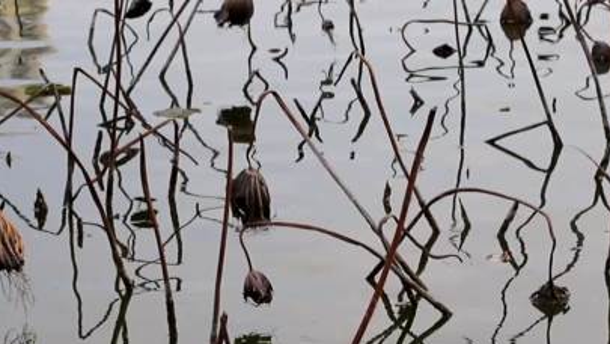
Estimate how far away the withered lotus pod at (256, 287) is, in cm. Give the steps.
Endpoints: (258, 270), (258, 305)
True span: about 6.1 cm
Span in the image = 305 - 270 = 35 px
Focal length: about 1650 px
Distance from the camera = focal length * true span / span in the image = 1650 * 6.1 / 35 = 287.6 cm
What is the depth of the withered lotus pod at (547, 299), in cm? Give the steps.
Endpoints: (529, 298), (570, 298)
True span: about 7.9 cm
Span in the image = 570 - 529 = 41 px
Distance from the camera = focal length * true span / span in the image = 1650 * 7.9 / 41 = 317.9 cm
